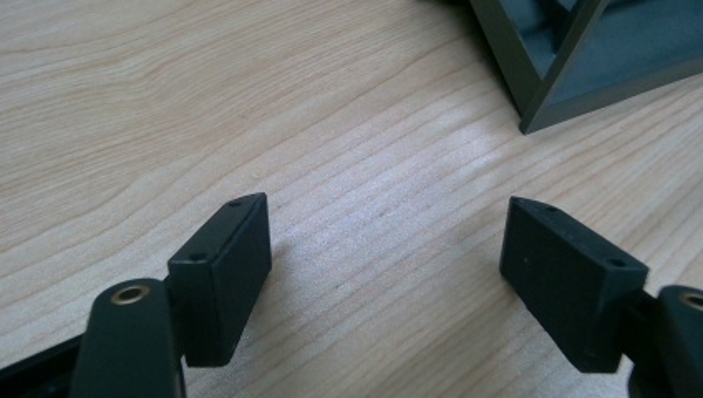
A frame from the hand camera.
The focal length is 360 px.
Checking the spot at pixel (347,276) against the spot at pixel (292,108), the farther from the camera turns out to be the spot at pixel (292,108).
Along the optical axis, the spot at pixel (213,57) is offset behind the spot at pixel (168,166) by 1.0 inches.
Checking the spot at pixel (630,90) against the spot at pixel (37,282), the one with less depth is the spot at pixel (37,282).
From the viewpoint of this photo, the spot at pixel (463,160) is 4.9 inches away.
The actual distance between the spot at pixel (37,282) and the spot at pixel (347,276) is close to 3.6 inches.
